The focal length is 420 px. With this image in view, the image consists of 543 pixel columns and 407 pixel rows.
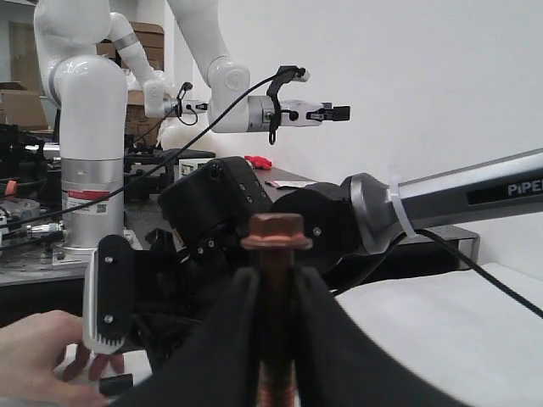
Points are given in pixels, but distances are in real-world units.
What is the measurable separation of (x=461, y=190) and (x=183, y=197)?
0.20 m

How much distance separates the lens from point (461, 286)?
77.9 cm

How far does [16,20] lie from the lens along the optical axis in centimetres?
351.9

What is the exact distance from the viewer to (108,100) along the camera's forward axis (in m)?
0.64

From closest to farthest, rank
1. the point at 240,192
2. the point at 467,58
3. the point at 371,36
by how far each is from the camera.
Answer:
the point at 240,192
the point at 467,58
the point at 371,36

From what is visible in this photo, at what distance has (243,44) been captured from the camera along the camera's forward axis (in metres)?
2.02

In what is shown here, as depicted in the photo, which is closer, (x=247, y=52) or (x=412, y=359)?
(x=412, y=359)

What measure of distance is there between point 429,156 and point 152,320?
90.3cm

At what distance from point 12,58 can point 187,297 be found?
157.89 inches

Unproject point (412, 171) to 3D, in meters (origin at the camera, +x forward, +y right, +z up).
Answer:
(1.108, 0.371, 0.037)

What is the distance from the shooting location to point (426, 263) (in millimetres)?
884

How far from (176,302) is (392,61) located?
3.291ft

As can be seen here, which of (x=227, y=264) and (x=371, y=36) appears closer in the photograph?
(x=227, y=264)

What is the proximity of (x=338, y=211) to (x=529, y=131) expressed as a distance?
0.70 metres

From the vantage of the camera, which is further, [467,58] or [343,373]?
[467,58]

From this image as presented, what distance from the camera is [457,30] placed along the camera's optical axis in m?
0.95

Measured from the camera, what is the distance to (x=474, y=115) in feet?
3.05

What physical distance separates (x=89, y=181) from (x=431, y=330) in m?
0.56

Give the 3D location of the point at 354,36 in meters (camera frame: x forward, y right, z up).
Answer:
(1.269, 0.248, 0.449)

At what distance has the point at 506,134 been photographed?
0.87m

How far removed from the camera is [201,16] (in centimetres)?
78.2

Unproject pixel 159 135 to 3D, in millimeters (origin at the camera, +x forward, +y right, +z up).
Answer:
(2310, -617, 278)

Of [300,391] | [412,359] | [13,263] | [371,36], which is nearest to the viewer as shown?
[300,391]
